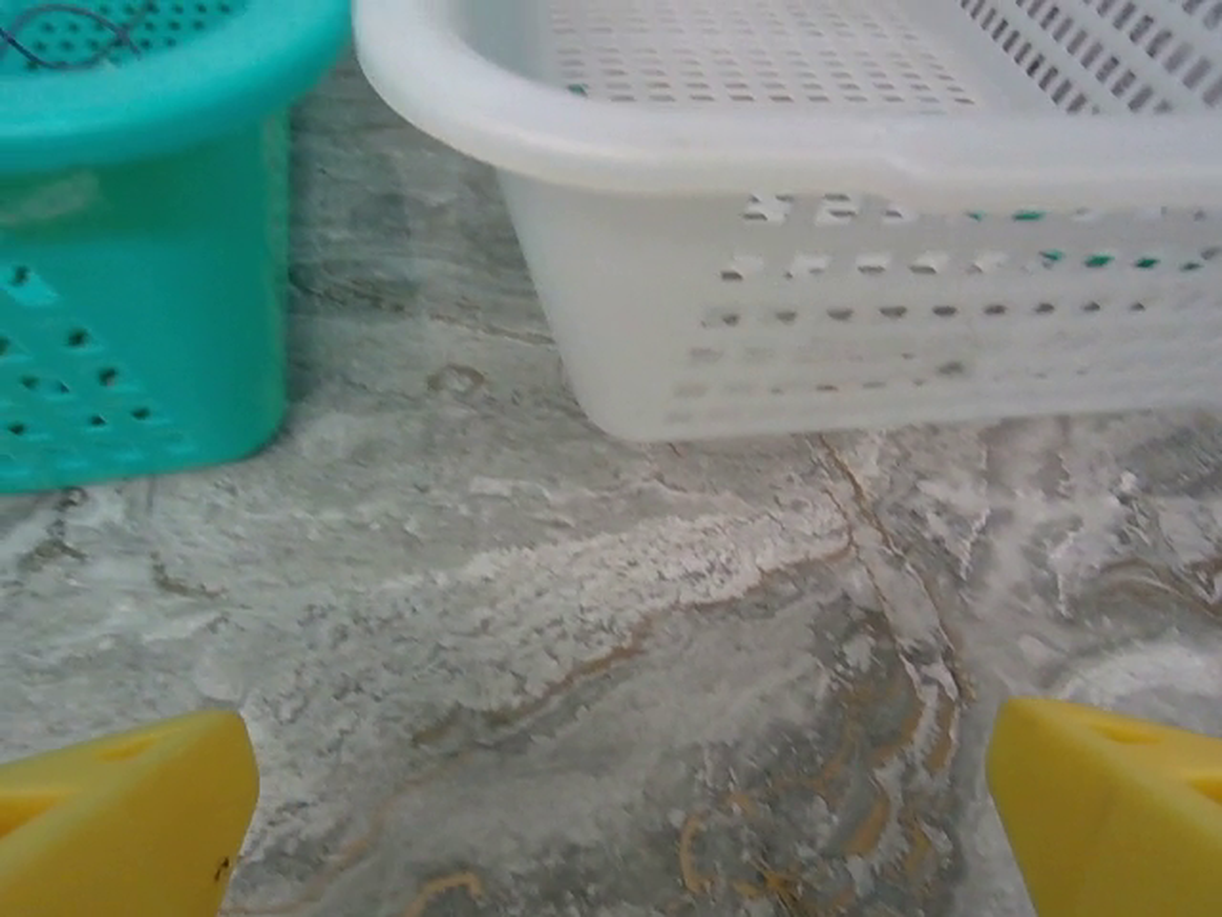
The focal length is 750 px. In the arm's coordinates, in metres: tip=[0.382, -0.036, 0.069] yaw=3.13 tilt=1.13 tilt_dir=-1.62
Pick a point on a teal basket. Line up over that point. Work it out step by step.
Teal basket: pixel (142, 144)
Spot straight below the gripper: (600, 842)
Gap right in the image ≈ -0.056 m
Gap up in the image ≈ 0.046 m
Image right, in the arm's axes = (cos(yaw), sin(yaw)) = (cos(3.13), sin(3.13)) = (-1.000, 0.012)
Image up, in the arm's axes = (-sin(yaw), cos(yaw)) = (-0.012, -1.000)
Move = gap right × image right + gap up × image up = -0.056 × (-1.000, 0.012) + 0.046 × (-0.012, -1.000) = (0.055, -0.047) m
New position = tip + move = (0.382, -0.036) + (0.055, -0.047) = (0.437, -0.083) m
Distance to move = √(0.055² + (-0.047)²) = 0.072 m
Lined up to begin with (within 0.02 m)? 0.072 ≥ 0.02, so no
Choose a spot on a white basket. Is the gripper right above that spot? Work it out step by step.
White basket: pixel (774, 249)
Spot straight below the gripper: (600, 842)
Gap right in the image ≈ 0.020 m
Gap up in the image ≈ 0.059 m
Image right, in the arm's axes = (cos(yaw), sin(yaw)) = (cos(3.13), sin(3.13)) = (-1.000, 0.012)
Image up, in the arm's axes = (-sin(yaw), cos(yaw)) = (-0.012, -1.000)
Move = gap right × image right + gap up × image up = 0.020 × (-1.000, 0.012) + 0.059 × (-0.012, -1.000) = (-0.021, -0.059) m
New position = tip + move = (0.382, -0.036) + (-0.021, -0.059) = (0.361, -0.095) m
Distance to move = √((-0.021)² + (-0.059)²) = 0.063 m
Lined up (within 0.02 m)? 0.063 ≥ 0.02, so no
